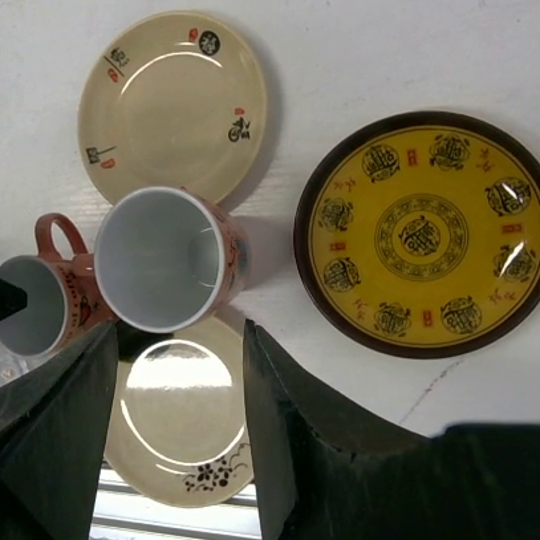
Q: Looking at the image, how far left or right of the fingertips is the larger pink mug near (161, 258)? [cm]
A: 2cm left
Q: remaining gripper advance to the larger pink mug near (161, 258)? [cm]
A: about 15cm
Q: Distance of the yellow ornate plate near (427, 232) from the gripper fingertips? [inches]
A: about 9in
